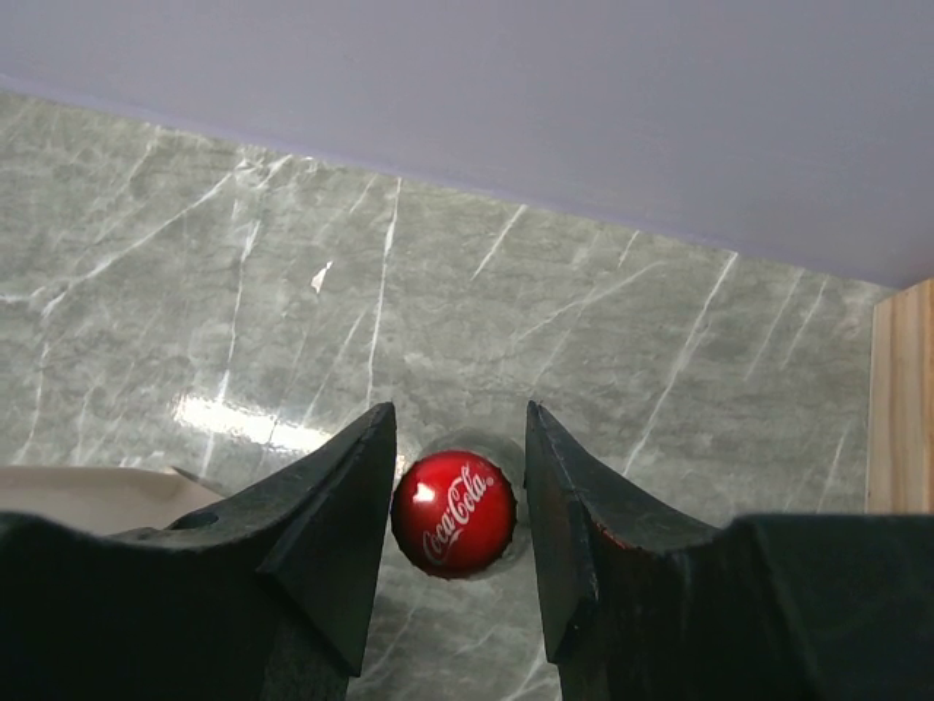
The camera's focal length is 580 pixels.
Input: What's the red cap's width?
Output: about 27 millimetres
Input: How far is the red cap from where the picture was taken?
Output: about 121 millimetres
